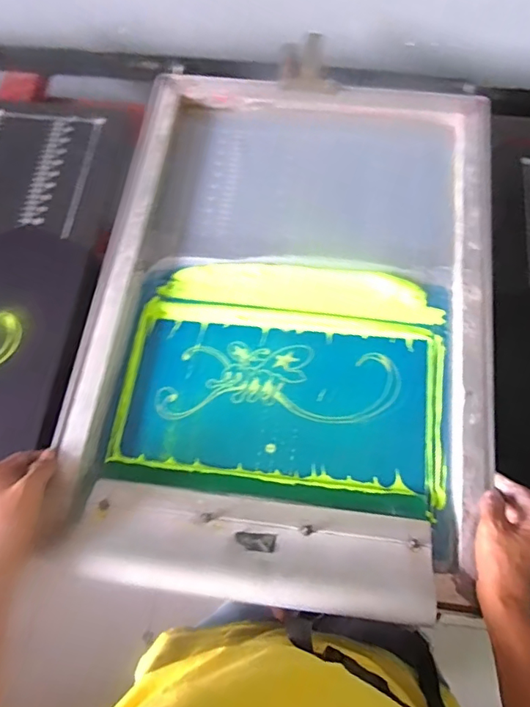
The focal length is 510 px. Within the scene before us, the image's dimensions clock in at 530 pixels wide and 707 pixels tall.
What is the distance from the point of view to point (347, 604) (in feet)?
1.493

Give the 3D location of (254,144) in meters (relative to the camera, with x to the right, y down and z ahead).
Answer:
(-0.013, -0.294, 0.726)

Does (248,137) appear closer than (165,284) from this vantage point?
No

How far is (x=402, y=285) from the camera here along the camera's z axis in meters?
0.615

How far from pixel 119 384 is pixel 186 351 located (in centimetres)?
8.5

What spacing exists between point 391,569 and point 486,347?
0.873 feet

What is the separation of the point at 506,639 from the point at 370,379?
285 mm

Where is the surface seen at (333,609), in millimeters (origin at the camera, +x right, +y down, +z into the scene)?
(63, 233, 453)

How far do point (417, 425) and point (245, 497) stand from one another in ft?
0.677

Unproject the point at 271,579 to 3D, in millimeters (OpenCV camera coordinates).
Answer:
(7, 210, 468)

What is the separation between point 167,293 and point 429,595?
0.447 meters

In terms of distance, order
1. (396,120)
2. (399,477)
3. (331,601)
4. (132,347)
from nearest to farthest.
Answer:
1. (331,601)
2. (399,477)
3. (132,347)
4. (396,120)

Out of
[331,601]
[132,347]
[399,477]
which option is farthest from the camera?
[132,347]

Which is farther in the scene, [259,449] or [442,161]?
[442,161]

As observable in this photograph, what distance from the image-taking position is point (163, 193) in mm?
685

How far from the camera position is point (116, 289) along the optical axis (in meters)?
0.630

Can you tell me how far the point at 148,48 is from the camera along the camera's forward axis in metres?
0.922

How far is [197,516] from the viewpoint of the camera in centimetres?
51.4

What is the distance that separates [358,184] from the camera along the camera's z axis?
0.704 metres

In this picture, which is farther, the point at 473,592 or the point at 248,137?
the point at 248,137

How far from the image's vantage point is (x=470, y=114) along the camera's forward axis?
677 millimetres

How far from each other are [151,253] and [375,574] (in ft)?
1.502

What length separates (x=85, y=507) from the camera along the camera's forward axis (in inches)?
20.66
